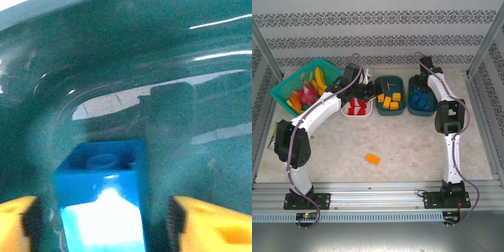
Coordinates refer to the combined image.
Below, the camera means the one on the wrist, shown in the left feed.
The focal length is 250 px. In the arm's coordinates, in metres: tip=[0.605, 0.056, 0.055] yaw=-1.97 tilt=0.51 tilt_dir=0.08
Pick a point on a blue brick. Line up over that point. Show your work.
Blue brick: at (104, 201)
Going straight down, the gripper lands at: (106, 207)
Offset right in the picture ≈ -0.001 m
Offset up in the picture ≈ 0.003 m
Picture right, in the arm's axes = (cos(yaw), sin(yaw)) = (cos(-1.97), sin(-1.97)) = (-0.389, -0.921)
Picture up, in the arm's axes = (-sin(yaw), cos(yaw)) = (0.921, -0.389)
Move = offset right × picture right + offset up × picture up = -0.001 × (-0.389, -0.921) + 0.003 × (0.921, -0.389) = (0.003, 0.000) m
Target = tip + move = (0.605, 0.056) + (0.003, 0.000) = (0.608, 0.056) m
Length of the move = √(0.003² + 0.000²) = 0.003 m
Lined up before the move (within 0.02 m)? 0.003 < 0.02, so yes
